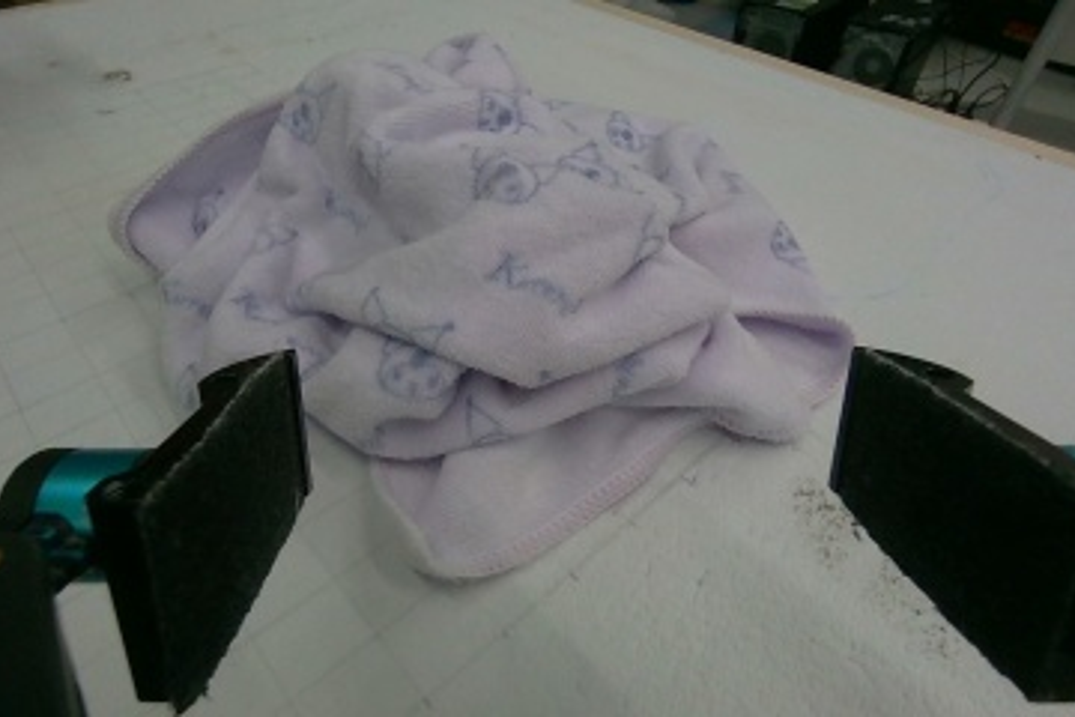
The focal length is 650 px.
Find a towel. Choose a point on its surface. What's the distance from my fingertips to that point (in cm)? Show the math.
Where the fingertips would meet: at (551, 407), depth ≈ 11.2 cm
Towel: at (497, 282), depth ≈ 17.0 cm
Ahead = object depth − fingertip depth = 17.0 − 11.2 = 5.8 cm
Right of the fingertips ≈ -1.0 cm
Down from the fingertips ≈ -2.8 cm
Total distance = √(ahead² + right² + down²) = √(5.8² + (-1.0)² + (-2.8)²) = 6.5 cm
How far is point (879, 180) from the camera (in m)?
0.32
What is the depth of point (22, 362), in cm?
21.8
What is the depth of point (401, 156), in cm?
19.4
